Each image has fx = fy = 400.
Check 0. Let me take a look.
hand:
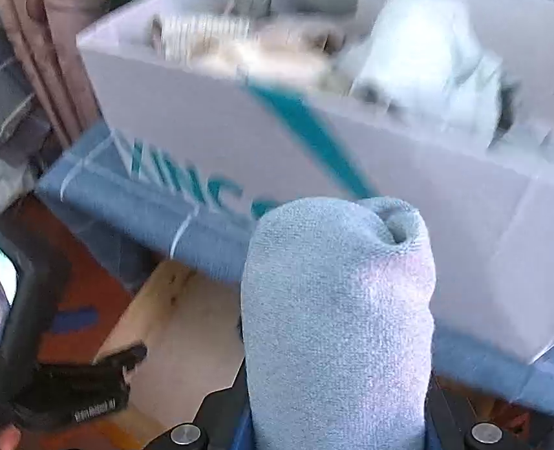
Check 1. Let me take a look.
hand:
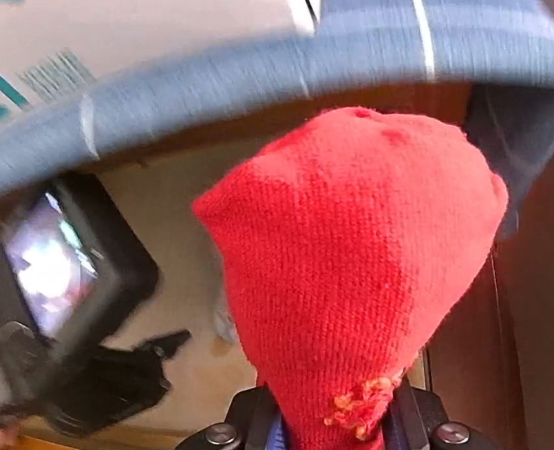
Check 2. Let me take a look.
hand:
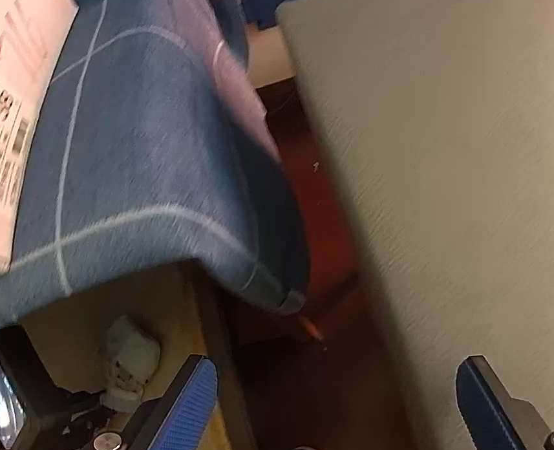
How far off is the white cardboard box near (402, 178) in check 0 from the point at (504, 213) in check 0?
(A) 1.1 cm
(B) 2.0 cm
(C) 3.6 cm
C

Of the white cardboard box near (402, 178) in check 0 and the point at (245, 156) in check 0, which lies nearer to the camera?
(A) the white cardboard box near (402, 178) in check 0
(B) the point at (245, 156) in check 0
A

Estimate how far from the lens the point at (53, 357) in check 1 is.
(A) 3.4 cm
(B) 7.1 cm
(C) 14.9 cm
C

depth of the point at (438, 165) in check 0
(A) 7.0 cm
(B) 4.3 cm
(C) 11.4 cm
C

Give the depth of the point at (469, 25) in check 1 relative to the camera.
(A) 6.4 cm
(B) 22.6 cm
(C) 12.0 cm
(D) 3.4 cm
C

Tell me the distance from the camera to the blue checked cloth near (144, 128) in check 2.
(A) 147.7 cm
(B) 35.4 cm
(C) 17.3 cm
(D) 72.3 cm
C

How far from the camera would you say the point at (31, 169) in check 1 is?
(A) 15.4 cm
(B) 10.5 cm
A

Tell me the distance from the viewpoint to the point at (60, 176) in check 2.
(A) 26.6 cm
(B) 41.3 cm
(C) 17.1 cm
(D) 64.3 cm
C

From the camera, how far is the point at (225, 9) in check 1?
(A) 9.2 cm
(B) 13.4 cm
B

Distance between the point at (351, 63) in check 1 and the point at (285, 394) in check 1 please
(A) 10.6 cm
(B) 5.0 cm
A

